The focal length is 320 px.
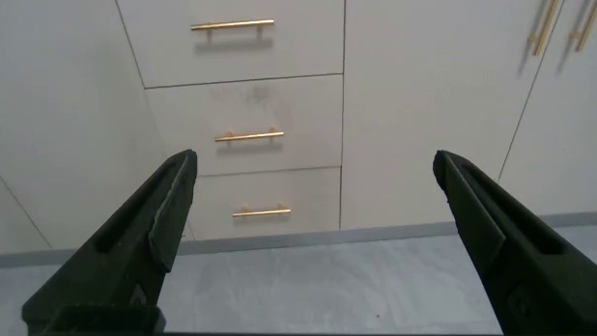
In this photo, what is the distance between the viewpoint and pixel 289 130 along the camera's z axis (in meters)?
0.72

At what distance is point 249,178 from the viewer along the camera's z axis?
0.79 meters

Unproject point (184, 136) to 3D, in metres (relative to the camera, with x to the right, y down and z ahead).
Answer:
(-0.255, -0.070, 0.707)

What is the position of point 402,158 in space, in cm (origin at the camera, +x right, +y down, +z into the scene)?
(26.2, -2.3, 80.3)

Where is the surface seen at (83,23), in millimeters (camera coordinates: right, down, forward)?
(-387, -260, 560)

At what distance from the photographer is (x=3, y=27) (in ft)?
1.82

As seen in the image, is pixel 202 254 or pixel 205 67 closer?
pixel 205 67

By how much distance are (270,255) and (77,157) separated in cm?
55.7

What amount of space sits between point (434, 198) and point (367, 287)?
12.18 inches

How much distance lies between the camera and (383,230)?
37.78 inches

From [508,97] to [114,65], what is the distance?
849 mm

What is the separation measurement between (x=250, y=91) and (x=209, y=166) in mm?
219

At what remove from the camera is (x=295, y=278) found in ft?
2.88

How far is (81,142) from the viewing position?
0.70 m

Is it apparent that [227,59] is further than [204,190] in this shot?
No

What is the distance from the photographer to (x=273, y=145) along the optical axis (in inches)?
29.19

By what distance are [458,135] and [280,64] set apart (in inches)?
18.39

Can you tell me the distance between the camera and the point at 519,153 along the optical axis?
821 millimetres

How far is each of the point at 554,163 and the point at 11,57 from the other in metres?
1.27

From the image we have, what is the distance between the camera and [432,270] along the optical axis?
0.88m
